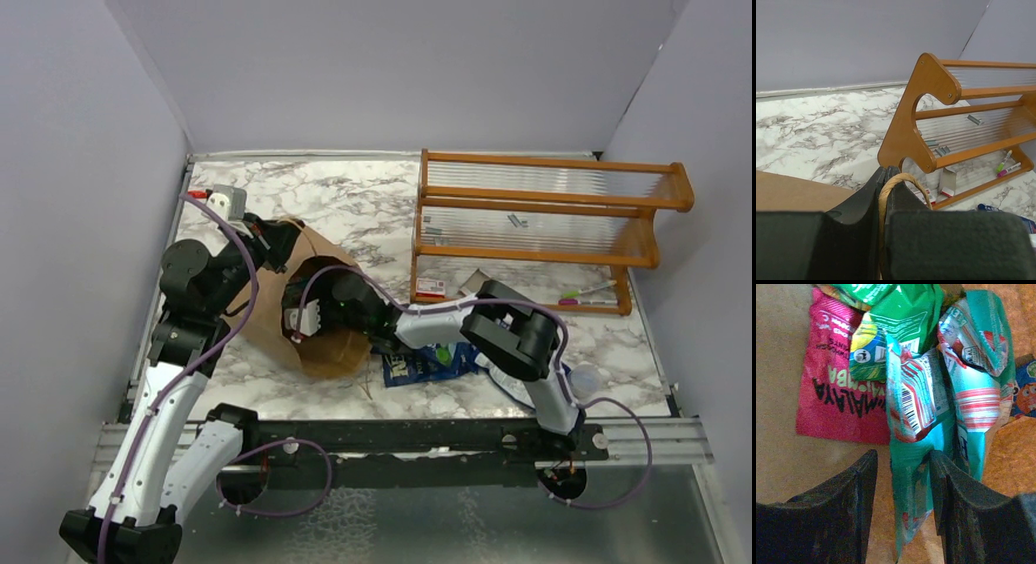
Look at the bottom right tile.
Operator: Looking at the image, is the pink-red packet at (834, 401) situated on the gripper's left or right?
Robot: Left
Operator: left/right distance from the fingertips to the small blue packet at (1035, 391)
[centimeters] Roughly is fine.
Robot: Right 12 centimeters
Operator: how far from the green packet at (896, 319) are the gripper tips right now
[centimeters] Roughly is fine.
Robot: Around 9 centimeters
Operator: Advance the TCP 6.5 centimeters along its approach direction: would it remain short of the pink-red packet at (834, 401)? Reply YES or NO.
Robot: NO
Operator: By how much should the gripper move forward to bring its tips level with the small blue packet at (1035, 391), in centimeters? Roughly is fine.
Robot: Around 8 centimeters
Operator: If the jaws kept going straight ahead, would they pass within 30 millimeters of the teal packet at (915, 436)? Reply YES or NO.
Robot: YES
